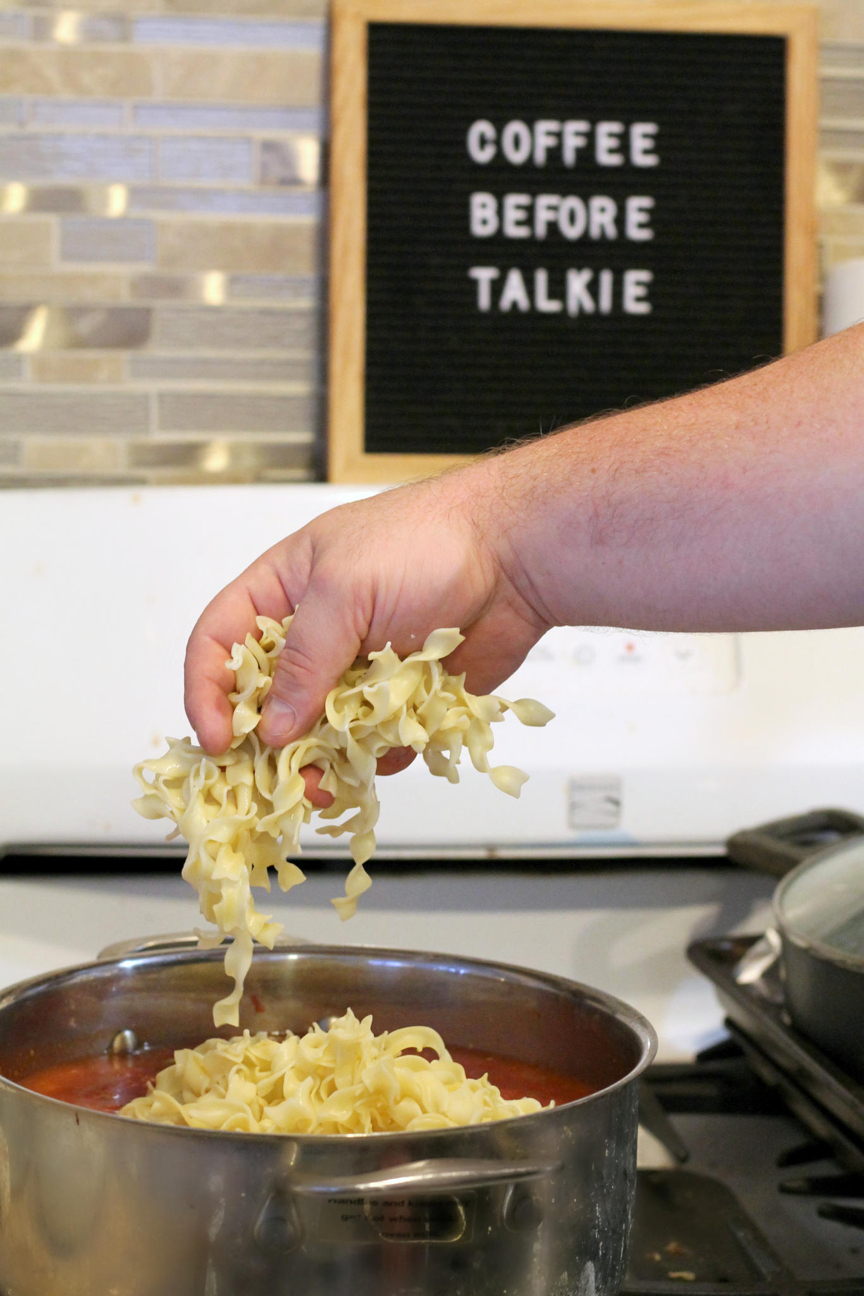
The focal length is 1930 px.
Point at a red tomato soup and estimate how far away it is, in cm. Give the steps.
Location: (144, 1067)
Endpoints: (19, 1083), (591, 1086)
Apparent span = sqrt((591 - 19)**2 + (1086 - 1083)**2) = 572 px
True span ~ 22.5 cm
Distance from the camera = focal length * true span / apparent span = 1930 * 22.5 / 572 = 75.9 cm
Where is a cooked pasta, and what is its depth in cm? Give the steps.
Location: (322, 1086)
Endpoints: (121, 1114), (532, 1098)
Apparent span = sqrt((532 - 121)**2 + (1114 - 1098)**2) = 411 px
True span ~ 15.1 cm
Distance from the camera = focal length * true span / apparent span = 1930 * 15.1 / 411 = 70.9 cm
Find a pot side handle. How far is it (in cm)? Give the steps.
Location: (425, 1178)
Endpoints: (288, 1186), (560, 1168)
Apparent span = sqrt((560 - 288)**2 + (1186 - 1168)**2) = 273 px
True span ~ 8.2 cm
Distance from the camera = focal length * true span / apparent span = 1930 * 8.2 / 273 = 58.0 cm
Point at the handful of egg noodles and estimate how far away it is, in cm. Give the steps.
Location: (272, 785)
Endpoints: (183, 874), (463, 676)
Apparent span = sqrt((463 - 183)**2 + (874 - 676)**2) = 343 px
True span ~ 12.8 cm
Distance from the camera = focal length * true span / apparent span = 1930 * 12.8 / 343 = 72.0 cm
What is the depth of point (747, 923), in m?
1.033
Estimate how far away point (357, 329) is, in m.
1.132
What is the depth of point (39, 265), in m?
1.148
